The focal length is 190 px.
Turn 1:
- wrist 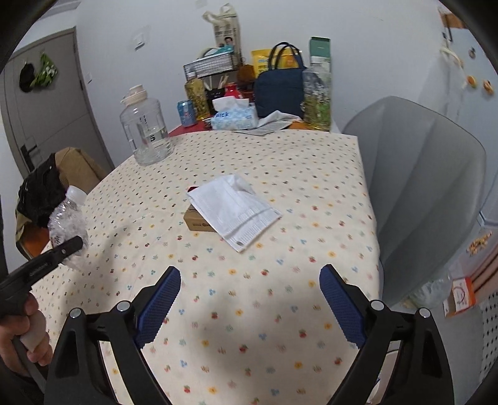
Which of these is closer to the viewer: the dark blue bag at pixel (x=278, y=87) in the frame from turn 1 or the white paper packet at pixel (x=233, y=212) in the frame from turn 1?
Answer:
The white paper packet
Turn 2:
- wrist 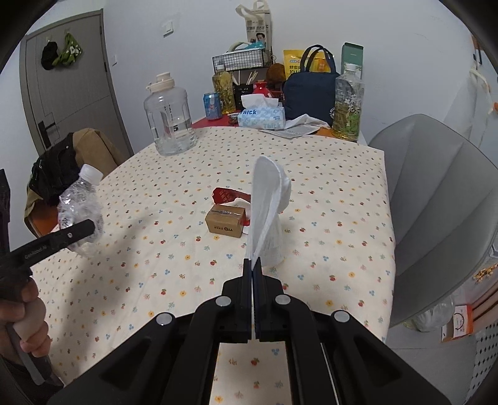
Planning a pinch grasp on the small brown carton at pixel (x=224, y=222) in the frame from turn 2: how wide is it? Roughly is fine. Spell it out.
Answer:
Fifty-one millimetres
